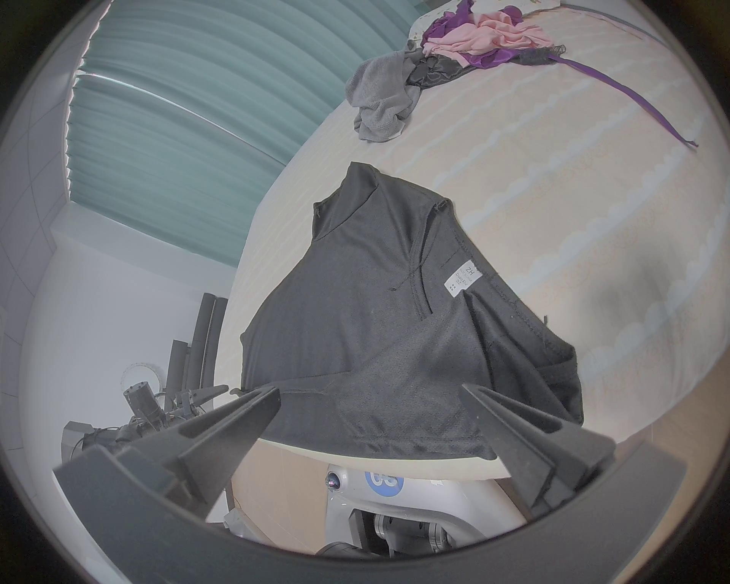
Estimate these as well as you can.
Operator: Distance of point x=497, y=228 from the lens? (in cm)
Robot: 14.8 centimetres
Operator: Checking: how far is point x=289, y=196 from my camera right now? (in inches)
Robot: 26.8 inches
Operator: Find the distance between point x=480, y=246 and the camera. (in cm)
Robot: 15.6 centimetres
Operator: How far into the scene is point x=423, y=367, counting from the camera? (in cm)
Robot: 15.8 centimetres
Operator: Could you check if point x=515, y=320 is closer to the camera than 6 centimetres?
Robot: No
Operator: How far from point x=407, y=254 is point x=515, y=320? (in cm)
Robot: 12.3 centimetres
